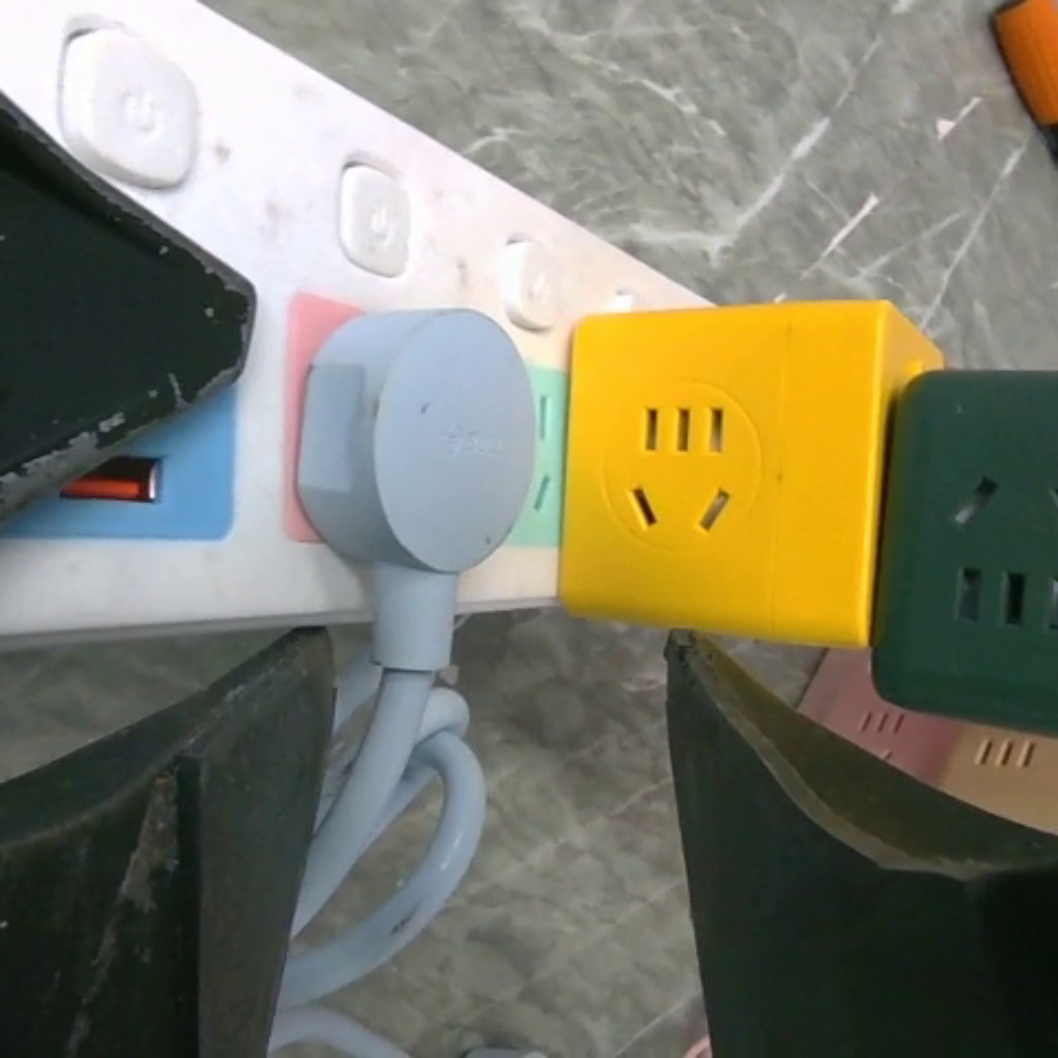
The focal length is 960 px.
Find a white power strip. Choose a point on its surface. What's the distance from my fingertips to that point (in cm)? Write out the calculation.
Where the fingertips would meet: at (496, 645), depth ≈ 14.9 cm
White power strip: at (245, 245), depth ≈ 12.1 cm
Ahead = object depth - fingertip depth = 12.1 - 14.9 = -2.8 cm
Right of the fingertips ≈ -3.1 cm
Down from the fingertips ≈ -5.4 cm
Distance = √(ahead² + right² + down²) = √((-2.8)² + (-3.1)² + (-5.4)²) = 6.8 cm
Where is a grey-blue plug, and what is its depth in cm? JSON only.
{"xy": [430, 441], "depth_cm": 13.1}
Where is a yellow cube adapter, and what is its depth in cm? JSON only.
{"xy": [730, 452], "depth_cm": 16.8}
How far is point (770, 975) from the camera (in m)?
0.08
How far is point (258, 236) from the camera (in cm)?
12.2
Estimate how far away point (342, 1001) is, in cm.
25.9
